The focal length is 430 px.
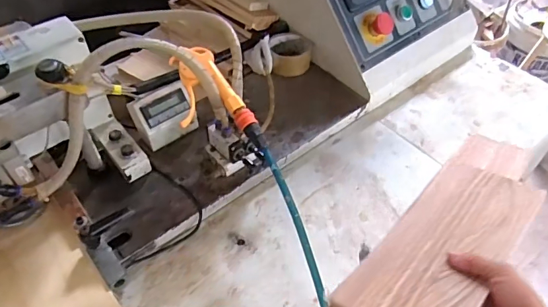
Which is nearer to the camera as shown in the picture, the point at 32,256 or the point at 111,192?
the point at 32,256

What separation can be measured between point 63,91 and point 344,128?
44.5 cm

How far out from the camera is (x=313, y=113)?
2.467 ft

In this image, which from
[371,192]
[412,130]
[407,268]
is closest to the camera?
[407,268]

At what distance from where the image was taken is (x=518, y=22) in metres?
1.787

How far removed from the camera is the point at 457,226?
515 mm

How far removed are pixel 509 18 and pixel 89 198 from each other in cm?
185.2

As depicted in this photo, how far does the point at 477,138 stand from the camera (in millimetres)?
717

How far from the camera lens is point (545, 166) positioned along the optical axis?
68.27 inches

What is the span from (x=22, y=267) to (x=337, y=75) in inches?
22.98

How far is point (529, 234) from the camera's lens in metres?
1.491

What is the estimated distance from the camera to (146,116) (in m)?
0.649

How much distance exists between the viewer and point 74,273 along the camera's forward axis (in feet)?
1.773

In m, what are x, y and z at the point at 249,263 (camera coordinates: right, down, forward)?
(-0.034, 0.152, 0.591)

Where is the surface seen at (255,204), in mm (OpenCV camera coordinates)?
(-29, 79, 659)

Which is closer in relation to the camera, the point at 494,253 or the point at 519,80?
the point at 494,253

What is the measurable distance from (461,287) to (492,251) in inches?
2.71

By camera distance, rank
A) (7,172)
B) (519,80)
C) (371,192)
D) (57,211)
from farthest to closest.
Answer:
(519,80) > (371,192) > (57,211) > (7,172)

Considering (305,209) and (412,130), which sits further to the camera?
(412,130)

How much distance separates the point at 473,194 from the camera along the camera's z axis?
0.569 m

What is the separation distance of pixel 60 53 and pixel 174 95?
0.169m

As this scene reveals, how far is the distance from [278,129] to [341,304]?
1.210 ft

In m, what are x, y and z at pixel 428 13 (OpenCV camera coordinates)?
(0.298, -0.272, 0.830)
